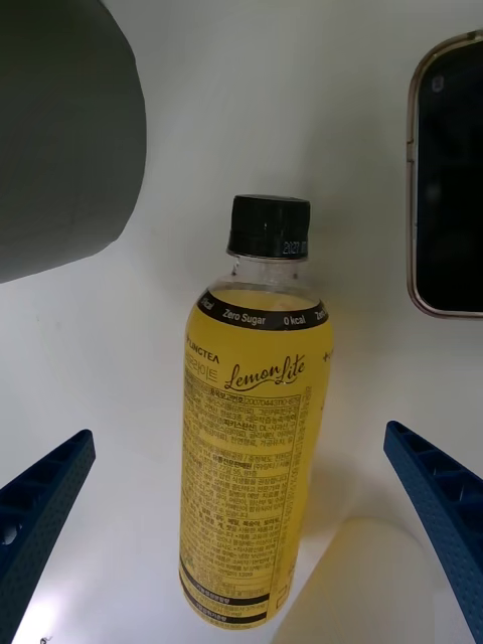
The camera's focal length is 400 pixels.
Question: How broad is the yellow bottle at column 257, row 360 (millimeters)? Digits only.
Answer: 58

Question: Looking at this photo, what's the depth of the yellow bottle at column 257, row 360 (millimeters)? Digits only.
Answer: 142

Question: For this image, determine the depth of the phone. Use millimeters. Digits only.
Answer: 111

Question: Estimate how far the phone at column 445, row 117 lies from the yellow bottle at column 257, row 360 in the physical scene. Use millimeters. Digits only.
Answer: 94

